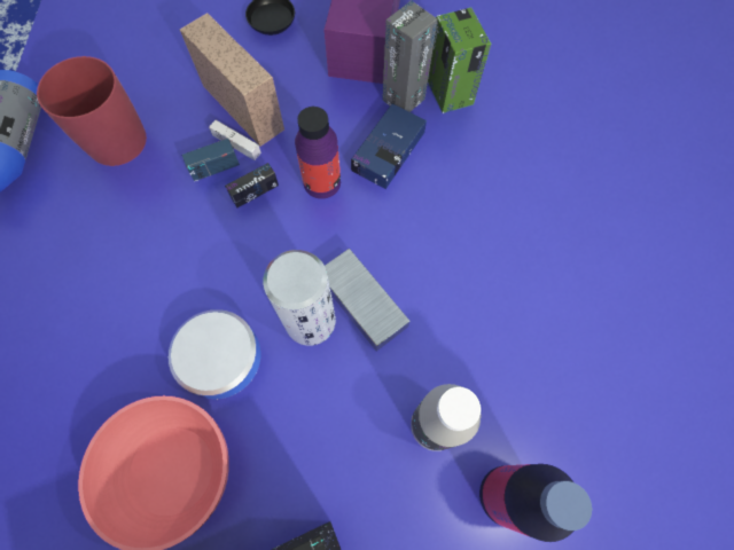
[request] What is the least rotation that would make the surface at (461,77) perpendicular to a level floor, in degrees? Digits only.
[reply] 0
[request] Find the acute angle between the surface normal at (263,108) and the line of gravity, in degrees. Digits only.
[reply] 90
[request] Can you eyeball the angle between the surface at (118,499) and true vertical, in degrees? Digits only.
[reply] 38
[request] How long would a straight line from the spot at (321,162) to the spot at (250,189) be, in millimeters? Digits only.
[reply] 99
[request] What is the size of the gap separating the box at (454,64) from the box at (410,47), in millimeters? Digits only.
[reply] 13
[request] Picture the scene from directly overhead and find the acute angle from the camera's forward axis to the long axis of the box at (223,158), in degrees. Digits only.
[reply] 66
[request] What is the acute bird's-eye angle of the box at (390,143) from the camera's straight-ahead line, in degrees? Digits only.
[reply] 31
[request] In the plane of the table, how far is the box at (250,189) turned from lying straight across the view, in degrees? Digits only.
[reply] 33
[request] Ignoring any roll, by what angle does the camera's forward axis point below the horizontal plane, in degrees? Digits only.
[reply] 69
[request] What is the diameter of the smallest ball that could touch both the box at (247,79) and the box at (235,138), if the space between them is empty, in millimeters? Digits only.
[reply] 7
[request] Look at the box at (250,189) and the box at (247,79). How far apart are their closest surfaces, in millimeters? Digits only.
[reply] 44
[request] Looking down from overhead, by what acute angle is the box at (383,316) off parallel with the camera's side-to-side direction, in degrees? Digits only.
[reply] 52
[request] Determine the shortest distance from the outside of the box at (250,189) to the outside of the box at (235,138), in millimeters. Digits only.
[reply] 30
